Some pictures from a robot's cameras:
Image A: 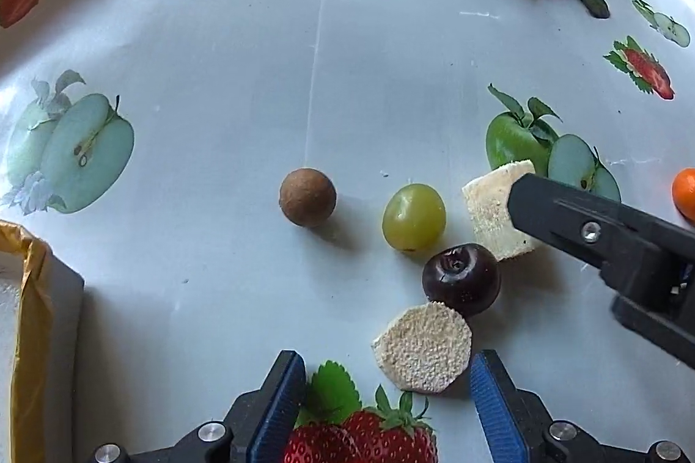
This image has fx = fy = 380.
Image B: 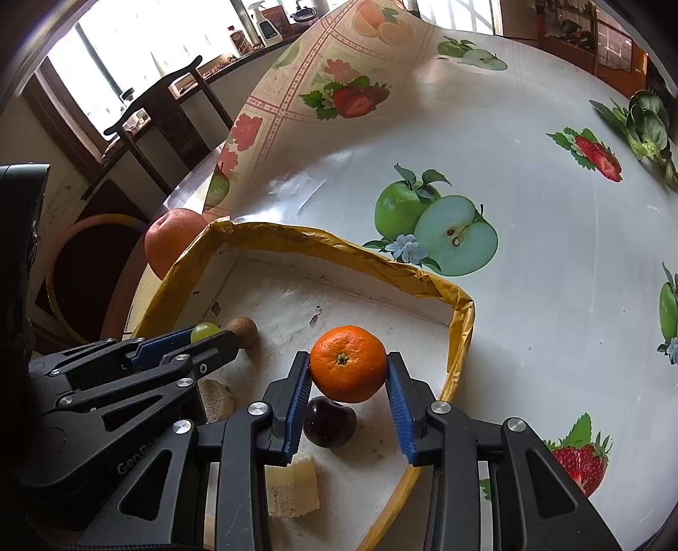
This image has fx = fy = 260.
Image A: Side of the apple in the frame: left.
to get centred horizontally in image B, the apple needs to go left.
